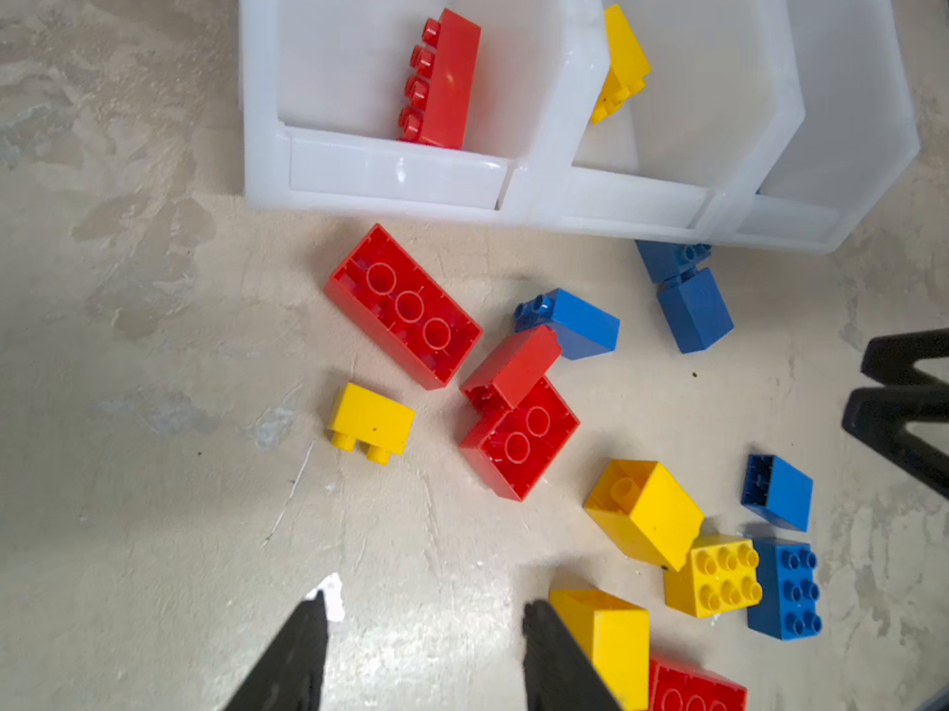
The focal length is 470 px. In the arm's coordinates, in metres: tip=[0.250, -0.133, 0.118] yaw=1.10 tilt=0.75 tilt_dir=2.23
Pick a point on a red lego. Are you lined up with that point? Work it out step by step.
Red lego: at (439, 86)
Spot straight below the gripper: (328, 547)
Error right in the picture ≈ 0.034 m
Error up in the picture ≈ 0.182 m
Picture right, in the arm's axes = (cos(yaw), sin(yaw)) = (cos(1.10), sin(1.10)) = (0.454, 0.891)
Picture up, in the arm's axes = (-sin(yaw), cos(yaw)) = (-0.891, 0.454)
Move = error right × picture right + error up × picture up = 0.034 × (0.454, 0.891) + 0.182 × (-0.891, 0.454) = (-0.147, 0.113) m
Goal = tip + move = (0.250, -0.133) + (-0.147, 0.113) = (0.103, -0.020) m
Distance to move = √((-0.147)² + 0.113²) = 0.185 m
Lined up (within 0.02 m)? 0.185 ≥ 0.02, so no
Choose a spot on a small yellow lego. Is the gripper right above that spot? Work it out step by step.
Small yellow lego: at (374, 420)
Spot straight below the gripper: (328, 547)
Error right in the picture ≈ 0.014 m
Error up in the picture ≈ 0.048 m
Picture right, in the arm's axes = (cos(yaw), sin(yaw)) = (cos(1.10), sin(1.10)) = (0.454, 0.891)
Picture up, in the arm's axes = (-sin(yaw), cos(yaw)) = (-0.891, 0.454)
Move = error right × picture right + error up × picture up = 0.014 × (0.454, 0.891) + 0.048 × (-0.891, 0.454) = (-0.036, 0.034) m
Goal = tip + move = (0.250, -0.133) + (-0.036, 0.034) = (0.214, -0.099) m
Distance to move = √((-0.036)² + 0.034²) = 0.050 m
Lined up (within 0.02 m)? 0.050 ≥ 0.02, so no
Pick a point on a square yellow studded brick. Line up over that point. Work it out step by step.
Square yellow studded brick: at (638, 504)
Spot straight below the gripper: (328, 547)
Error right in the picture ≈ 0.137 m
Error up in the picture ≈ 0.013 m
Picture right, in the arm's axes = (cos(yaw), sin(yaw)) = (cos(1.10), sin(1.10)) = (0.454, 0.891)
Picture up, in the arm's axes = (-sin(yaw), cos(yaw)) = (-0.891, 0.454)
Move = error right × picture right + error up × picture up = 0.137 × (0.454, 0.891) + 0.013 × (-0.891, 0.454) = (0.051, 0.128) m
Goal = tip + move = (0.250, -0.133) + (0.051, 0.128) = (0.301, -0.005) m
Distance to move = √(0.051² + 0.128²) = 0.138 m
Lined up already (within 0.02 m)? 0.138 ≥ 0.02, so no
